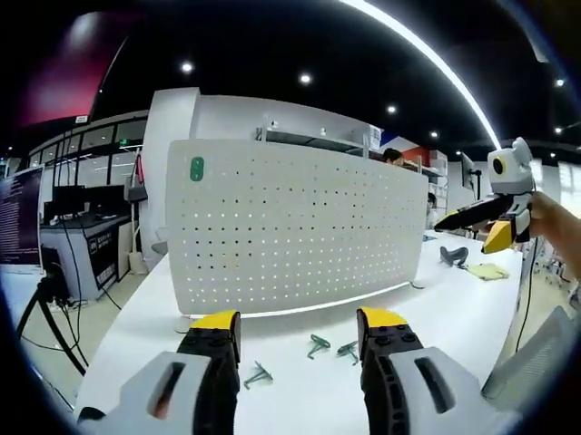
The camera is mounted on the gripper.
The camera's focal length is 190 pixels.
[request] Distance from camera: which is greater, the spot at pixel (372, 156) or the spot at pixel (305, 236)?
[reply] I think the spot at pixel (372, 156).
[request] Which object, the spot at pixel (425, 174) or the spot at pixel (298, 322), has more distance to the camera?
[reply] I'd go with the spot at pixel (425, 174).
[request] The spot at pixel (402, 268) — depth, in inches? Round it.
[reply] I'd estimate 21 in.
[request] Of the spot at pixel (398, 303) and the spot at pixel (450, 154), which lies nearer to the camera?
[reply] The spot at pixel (398, 303) is closest.
